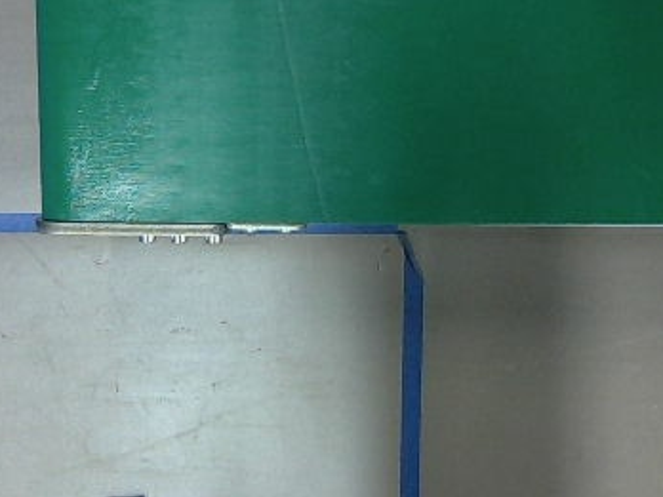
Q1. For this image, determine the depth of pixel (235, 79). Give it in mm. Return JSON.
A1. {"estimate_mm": 366}

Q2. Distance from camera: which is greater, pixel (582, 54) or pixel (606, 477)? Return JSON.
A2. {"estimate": "pixel (606, 477)"}

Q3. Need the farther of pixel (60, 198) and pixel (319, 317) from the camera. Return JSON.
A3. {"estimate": "pixel (319, 317)"}

